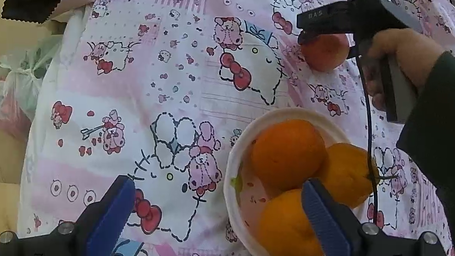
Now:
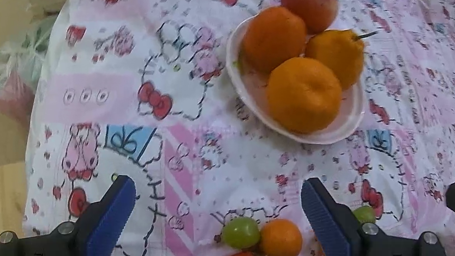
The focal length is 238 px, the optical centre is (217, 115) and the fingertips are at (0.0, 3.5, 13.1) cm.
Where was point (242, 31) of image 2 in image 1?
[248, 138]
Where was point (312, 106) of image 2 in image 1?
[299, 252]
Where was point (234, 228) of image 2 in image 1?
out of view
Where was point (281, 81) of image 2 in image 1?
[275, 222]
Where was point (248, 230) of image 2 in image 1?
out of view
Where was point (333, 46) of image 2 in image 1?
[345, 178]
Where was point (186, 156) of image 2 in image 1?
out of view
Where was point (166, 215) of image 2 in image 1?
out of view
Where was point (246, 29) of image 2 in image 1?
[253, 138]
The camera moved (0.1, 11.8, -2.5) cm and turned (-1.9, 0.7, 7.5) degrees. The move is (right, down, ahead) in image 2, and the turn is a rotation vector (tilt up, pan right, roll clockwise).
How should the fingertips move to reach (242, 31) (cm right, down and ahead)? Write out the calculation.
In image 1: (248, 138)
Lens distortion: small
Without the rotation = (248, 138) rotated by (1.9, -0.7, -7.5) degrees = (247, 126)
Shift in y = 126 - 31 = 95 px
Pixels from centre = 126 - 115 = 11 px
Depth = (focal length * move down - pixels from centre * move ahead) / shift = (238 * 11.8 - 11 * (-2.5)) / 95 = (2808.4 - (-27.5)) / 95 = 2835.9 / 95 = 29.9 cm
Right of the camera: about 3.3 cm
Down from the camera: about -11.1 cm
From the fingertips = (right, down, depth) - fingertips = (3.3, -11.1, 29.9) - (0.0, 3.5, 13.1) = (3.3, -14.6, 16.8) cm
Is that point where the fingertips would close? no
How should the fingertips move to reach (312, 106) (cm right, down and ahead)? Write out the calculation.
In image 1: (299, 252)
Lens distortion: too large to triangulate
Depth by eye: about 21.3 cm
Right of the camera: about 9.0 cm
Down from the camera: about -0.9 cm
From the fingertips = (right, down, depth) - fingertips = (9.0, -0.9, 21.3) - (0.0, 3.5, 13.1) = (9.0, -4.4, 8.2) cm
Is that point where the fingertips would close? no
